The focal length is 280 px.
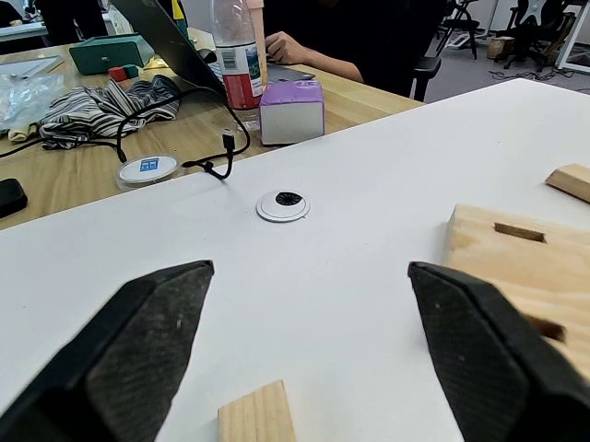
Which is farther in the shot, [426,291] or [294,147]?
[294,147]

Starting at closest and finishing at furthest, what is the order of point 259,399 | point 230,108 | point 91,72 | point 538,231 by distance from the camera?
point 259,399 → point 538,231 → point 230,108 → point 91,72

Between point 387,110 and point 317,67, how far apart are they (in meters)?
0.392

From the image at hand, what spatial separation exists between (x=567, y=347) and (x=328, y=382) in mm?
139

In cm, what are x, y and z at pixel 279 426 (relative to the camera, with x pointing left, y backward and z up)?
(1.3, -14.8, -9.7)

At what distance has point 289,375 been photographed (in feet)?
0.592

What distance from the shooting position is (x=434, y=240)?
0.870 ft

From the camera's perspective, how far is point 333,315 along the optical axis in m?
0.211

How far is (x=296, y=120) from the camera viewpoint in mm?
429

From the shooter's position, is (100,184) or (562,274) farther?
(100,184)

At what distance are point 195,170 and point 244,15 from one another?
0.265 meters

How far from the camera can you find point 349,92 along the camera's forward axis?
62.5 cm

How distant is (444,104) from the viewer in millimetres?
509

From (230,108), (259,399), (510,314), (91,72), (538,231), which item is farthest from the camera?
(91,72)

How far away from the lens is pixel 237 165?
37.6 centimetres

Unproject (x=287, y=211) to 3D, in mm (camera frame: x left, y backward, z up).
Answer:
(18, -300, 33)

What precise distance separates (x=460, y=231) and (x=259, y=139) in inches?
13.43

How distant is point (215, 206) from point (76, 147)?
1.018 feet

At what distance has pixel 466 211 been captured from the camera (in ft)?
0.811

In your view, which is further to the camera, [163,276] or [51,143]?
[51,143]

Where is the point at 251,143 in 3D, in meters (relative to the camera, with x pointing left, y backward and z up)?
(0.083, -0.443, 0.158)

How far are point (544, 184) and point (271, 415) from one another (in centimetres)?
38.3

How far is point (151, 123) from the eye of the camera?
1.631ft
